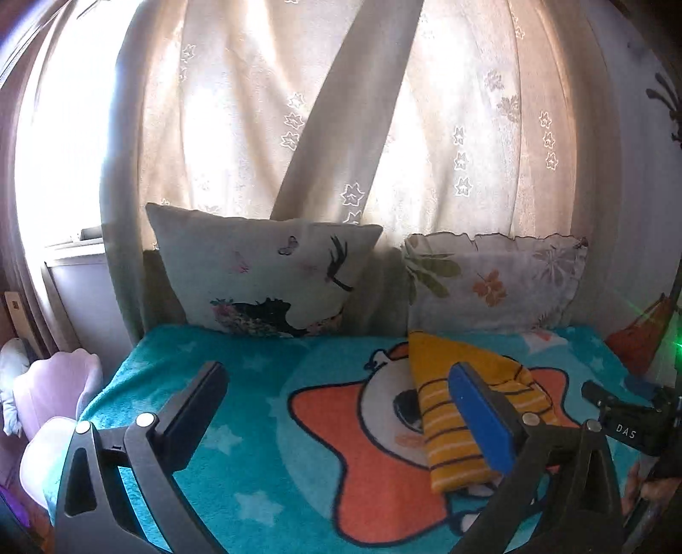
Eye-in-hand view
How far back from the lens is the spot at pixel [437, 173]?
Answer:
about 40.8 centimeters
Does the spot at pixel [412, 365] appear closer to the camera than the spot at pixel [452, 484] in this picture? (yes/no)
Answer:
no
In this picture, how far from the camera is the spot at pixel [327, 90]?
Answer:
about 34.1 centimeters
